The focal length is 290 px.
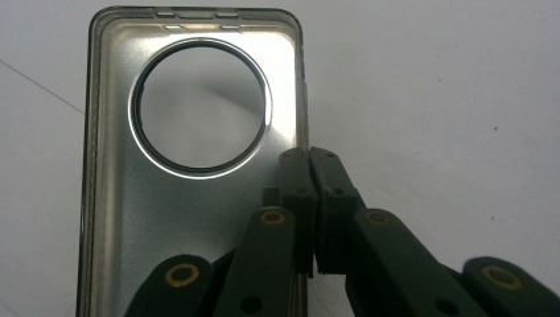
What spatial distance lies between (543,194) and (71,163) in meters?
0.231

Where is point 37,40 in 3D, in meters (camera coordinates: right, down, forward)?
(-0.143, -0.070, 0.169)

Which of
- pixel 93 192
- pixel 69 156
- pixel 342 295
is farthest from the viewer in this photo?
pixel 69 156

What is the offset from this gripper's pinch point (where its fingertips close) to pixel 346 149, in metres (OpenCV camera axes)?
(0.024, -0.011, 0.029)

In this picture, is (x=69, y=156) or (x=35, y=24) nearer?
(x=69, y=156)

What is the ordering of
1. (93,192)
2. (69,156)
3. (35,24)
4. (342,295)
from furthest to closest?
(35,24), (69,156), (342,295), (93,192)

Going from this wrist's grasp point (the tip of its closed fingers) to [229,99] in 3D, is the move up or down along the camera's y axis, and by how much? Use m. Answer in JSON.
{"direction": "up", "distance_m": 0.036}

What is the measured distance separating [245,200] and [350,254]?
0.049 metres

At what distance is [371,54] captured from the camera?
152 mm

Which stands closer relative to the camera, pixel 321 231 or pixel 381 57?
pixel 321 231

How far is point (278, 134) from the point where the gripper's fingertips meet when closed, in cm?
2.0

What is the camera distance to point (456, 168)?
0.446 feet

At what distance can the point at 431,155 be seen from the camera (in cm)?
13.8

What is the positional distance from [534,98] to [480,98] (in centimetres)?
2.6

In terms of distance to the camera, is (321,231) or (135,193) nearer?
(321,231)

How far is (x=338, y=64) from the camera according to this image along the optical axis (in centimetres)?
15.2

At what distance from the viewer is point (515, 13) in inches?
6.03

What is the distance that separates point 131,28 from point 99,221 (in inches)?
3.00

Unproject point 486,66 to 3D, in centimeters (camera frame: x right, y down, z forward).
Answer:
(10.7, -4.7, 14.7)

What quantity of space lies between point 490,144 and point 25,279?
234mm

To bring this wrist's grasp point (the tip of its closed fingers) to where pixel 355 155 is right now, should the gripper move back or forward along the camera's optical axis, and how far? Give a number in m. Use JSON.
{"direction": "forward", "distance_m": 0.028}

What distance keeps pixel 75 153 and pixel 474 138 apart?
0.667 feet

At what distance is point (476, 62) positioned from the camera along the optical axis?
0.485 feet

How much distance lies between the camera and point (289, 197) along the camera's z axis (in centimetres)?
7.8

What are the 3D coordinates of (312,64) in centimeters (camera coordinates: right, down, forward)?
(1.8, -5.0, 15.3)

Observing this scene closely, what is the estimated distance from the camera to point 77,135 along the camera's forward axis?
0.153 meters

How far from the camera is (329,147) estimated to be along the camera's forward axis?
0.467ft
